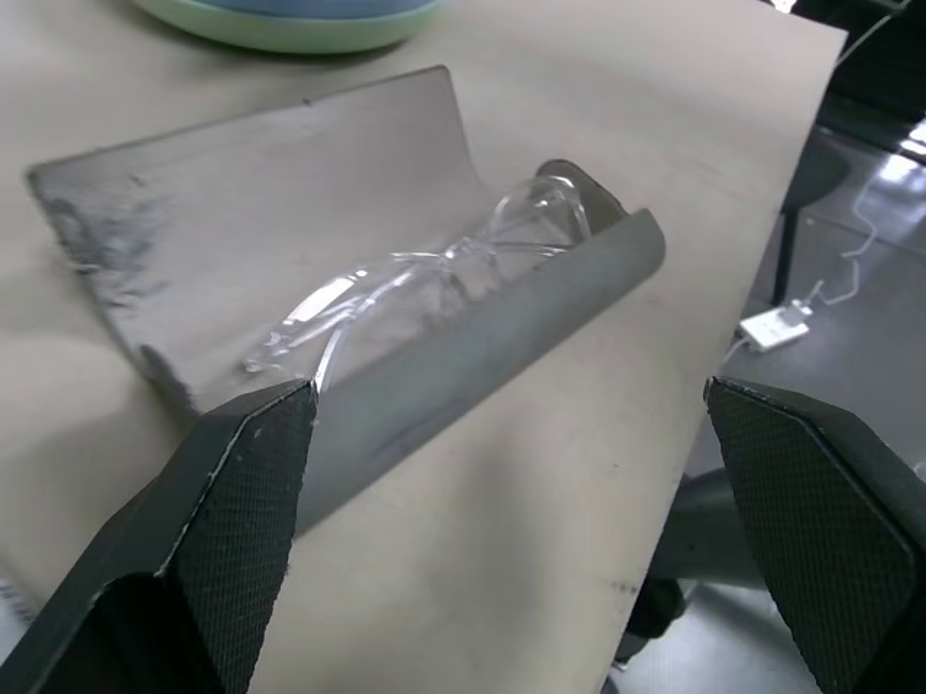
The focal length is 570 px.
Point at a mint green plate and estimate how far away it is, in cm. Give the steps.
Location: (291, 31)
Opposite edges: (175, 27), (420, 27)
Size in pixels = 420 - 175 = 245 px
Physical size: about 12.1 cm
Distance = focal length * physical size / size in pixels = 570 * 12.1 / 245 = 28.2 cm
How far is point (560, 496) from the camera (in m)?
0.152
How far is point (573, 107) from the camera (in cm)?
31.2
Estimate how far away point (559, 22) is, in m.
0.400
